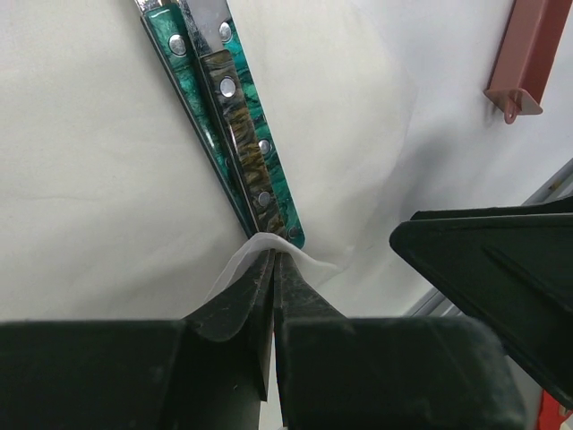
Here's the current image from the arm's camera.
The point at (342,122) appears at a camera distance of 18.6 centimeters.
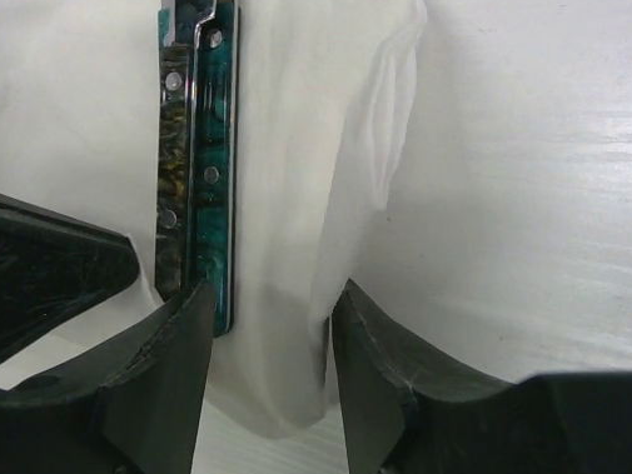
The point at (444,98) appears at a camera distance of 14.8 centimeters.
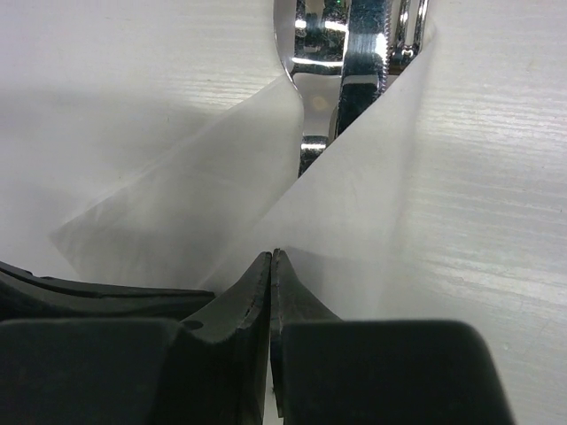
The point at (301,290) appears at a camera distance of 9.9 centimeters.
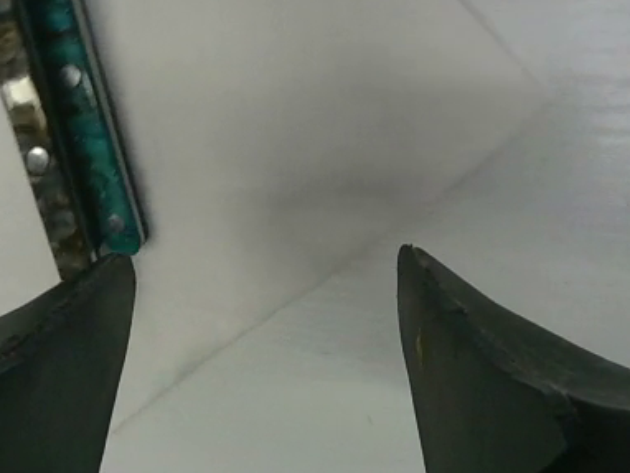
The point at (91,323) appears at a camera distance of 11.5 centimeters.
